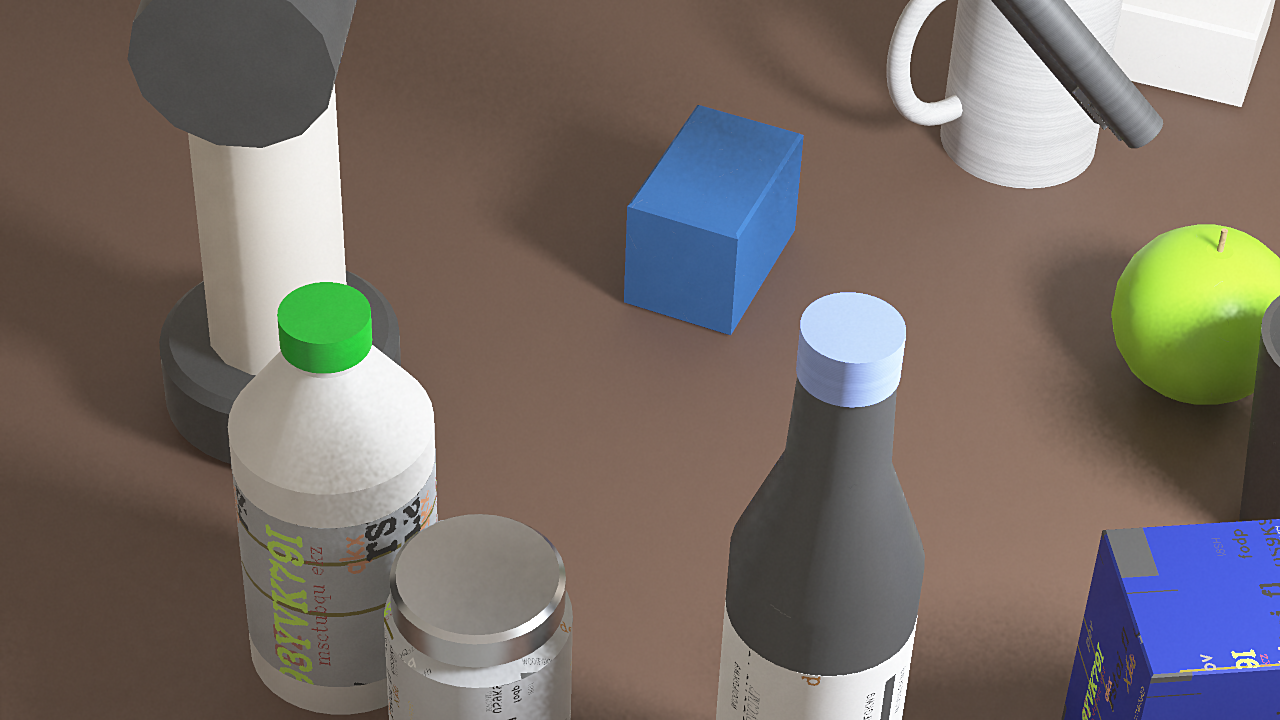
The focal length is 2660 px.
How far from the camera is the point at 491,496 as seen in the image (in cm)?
101.9

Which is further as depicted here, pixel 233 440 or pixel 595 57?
pixel 595 57

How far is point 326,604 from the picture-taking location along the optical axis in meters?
0.899

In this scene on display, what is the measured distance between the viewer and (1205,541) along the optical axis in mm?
849

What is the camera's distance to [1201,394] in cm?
104.1

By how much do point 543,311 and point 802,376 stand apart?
35.4 centimetres

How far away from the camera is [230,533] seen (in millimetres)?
1001

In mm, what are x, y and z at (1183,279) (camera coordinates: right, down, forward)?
(211, -31, 1029)

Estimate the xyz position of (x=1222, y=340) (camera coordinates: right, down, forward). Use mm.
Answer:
(225, -8, 1024)

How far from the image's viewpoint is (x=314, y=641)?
35.93 inches

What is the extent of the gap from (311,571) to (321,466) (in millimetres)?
46

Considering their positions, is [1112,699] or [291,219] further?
[291,219]

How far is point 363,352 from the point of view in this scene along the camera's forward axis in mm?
856

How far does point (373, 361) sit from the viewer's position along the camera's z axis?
0.868 meters

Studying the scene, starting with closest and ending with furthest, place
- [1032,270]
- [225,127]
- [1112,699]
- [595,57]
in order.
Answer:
[1112,699], [225,127], [1032,270], [595,57]

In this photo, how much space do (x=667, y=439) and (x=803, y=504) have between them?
26.8cm

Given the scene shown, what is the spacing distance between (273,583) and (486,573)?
3.67 inches
